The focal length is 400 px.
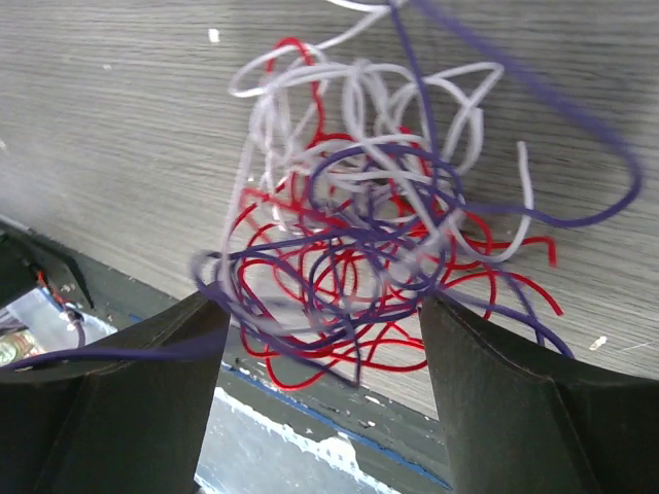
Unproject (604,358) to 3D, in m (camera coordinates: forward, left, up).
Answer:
(0.147, -0.101, -0.041)

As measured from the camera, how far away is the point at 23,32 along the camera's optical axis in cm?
22.2

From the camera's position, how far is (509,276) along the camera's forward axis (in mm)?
149

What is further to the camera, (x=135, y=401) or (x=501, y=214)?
(x=501, y=214)

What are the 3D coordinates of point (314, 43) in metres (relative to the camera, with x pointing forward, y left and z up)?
(0.137, 0.006, 0.069)

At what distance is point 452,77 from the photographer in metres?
0.121

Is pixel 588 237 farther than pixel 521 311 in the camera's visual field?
No

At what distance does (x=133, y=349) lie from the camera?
8.5 centimetres

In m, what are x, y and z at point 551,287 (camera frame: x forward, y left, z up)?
(0.143, -0.079, -0.015)

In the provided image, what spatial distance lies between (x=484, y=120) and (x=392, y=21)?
41 millimetres

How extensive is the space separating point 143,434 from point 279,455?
13.65 inches

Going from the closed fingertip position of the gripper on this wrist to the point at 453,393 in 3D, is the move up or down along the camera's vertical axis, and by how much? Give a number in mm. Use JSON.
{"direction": "down", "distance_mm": 22}

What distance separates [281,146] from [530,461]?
0.446ft

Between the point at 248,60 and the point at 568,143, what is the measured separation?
11.6 cm

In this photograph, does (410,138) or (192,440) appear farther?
(410,138)

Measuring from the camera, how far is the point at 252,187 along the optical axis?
0.195 m

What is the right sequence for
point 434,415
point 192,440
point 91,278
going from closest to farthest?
point 192,440, point 434,415, point 91,278

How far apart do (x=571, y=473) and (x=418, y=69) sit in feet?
0.360

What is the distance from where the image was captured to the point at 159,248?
11.10 inches

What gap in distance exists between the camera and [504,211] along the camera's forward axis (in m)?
0.133

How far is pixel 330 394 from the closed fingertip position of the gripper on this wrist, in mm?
148

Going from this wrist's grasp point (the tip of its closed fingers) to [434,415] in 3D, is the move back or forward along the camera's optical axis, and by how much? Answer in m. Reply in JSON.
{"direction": "forward", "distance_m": 0.074}

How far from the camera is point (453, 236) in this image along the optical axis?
0.459 ft

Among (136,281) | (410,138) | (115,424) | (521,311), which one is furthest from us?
(136,281)

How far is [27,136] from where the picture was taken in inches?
11.48

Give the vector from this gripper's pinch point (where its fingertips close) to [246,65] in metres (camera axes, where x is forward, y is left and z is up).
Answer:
(0.008, 0.030, 0.089)

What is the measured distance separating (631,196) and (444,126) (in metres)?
0.057
